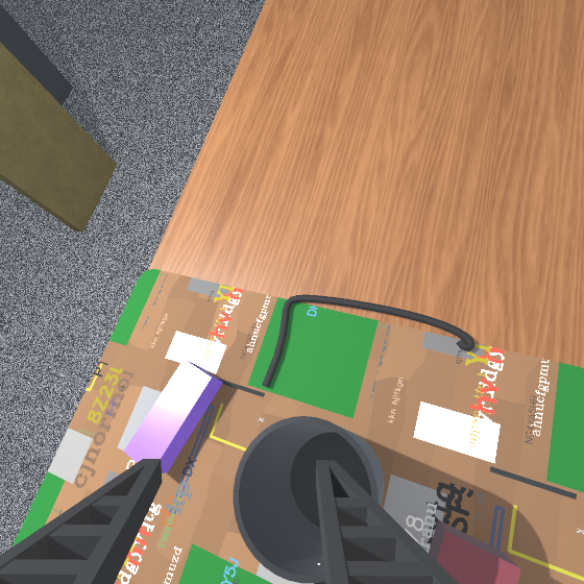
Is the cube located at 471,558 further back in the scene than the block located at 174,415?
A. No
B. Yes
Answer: A. No
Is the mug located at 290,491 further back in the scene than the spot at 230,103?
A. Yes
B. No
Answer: B. No
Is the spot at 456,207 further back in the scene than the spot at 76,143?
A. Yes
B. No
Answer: B. No
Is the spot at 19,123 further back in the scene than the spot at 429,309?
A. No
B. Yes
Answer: B. Yes
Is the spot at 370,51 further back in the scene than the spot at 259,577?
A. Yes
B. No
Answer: A. Yes
